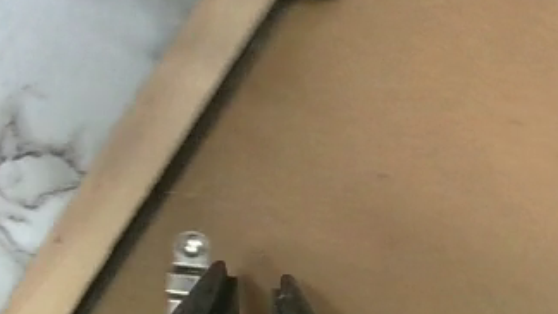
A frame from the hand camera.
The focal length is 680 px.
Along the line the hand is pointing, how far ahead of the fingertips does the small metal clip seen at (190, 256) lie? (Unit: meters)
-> 0.015 m
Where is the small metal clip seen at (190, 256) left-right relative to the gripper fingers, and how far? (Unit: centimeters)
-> left: 1.6 cm
